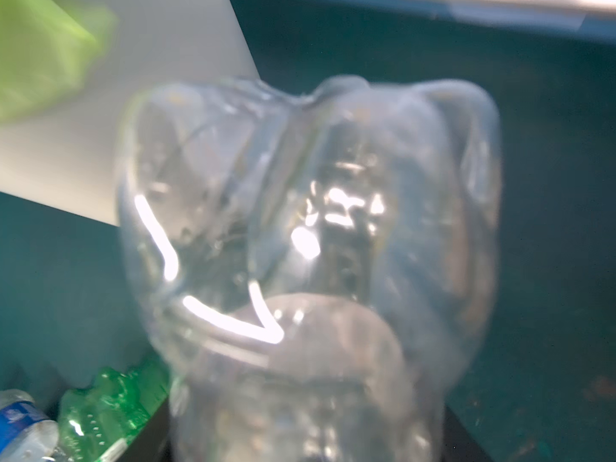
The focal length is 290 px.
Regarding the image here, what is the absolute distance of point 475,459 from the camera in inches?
2.46

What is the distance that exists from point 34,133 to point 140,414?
0.809ft

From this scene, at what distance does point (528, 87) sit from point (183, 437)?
384 mm

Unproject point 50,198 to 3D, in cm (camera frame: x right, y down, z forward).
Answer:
(-15.8, -1.9, 16.5)

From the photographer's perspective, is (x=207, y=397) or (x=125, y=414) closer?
(x=207, y=397)

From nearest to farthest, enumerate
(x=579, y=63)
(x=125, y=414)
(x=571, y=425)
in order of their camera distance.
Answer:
(x=571, y=425) → (x=125, y=414) → (x=579, y=63)

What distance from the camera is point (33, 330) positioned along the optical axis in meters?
0.36

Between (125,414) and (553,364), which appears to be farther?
(125,414)

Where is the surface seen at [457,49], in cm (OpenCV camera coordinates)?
(17.1, -19.7, 32.4)

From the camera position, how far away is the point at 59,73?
106mm

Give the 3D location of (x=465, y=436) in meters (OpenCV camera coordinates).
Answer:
(0.033, 0.040, 0.067)

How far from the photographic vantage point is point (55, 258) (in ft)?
1.25

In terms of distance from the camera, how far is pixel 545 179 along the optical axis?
0.885 ft

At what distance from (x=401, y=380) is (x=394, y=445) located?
1.4 centimetres

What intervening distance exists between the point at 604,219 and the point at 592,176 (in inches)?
1.43

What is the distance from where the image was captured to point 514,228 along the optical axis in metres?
0.27

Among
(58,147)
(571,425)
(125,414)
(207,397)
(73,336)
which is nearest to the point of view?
(207,397)

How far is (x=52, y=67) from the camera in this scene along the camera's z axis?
0.339 ft

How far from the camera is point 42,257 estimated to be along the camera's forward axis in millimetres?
386

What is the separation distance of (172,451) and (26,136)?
0.14 meters

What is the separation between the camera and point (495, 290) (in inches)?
10.11

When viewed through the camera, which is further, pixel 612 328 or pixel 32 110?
pixel 612 328

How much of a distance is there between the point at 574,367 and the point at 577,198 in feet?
0.42
